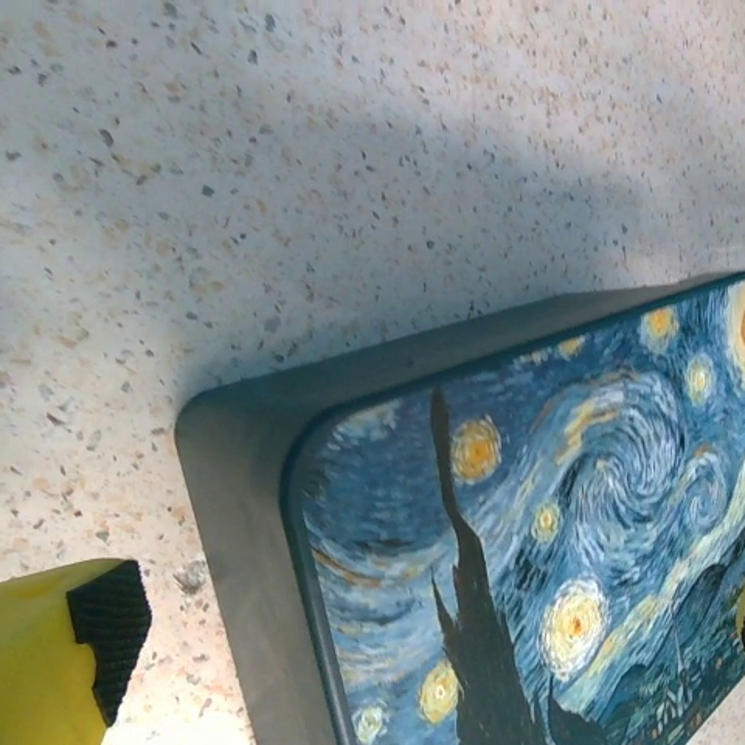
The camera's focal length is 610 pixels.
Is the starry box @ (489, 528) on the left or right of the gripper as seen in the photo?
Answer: right
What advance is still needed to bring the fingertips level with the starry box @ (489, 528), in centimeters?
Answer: 2.7
